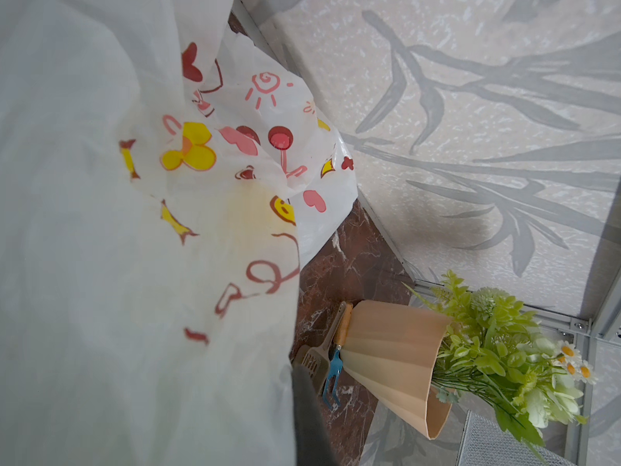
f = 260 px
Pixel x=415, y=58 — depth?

0.318 m

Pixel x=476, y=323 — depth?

0.423 m

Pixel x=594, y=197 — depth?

0.382 m

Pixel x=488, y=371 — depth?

0.380 m

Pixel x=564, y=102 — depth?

0.300 m

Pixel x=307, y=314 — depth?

0.472 m

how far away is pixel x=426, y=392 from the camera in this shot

0.414 m

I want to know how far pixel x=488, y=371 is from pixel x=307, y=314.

0.268 m

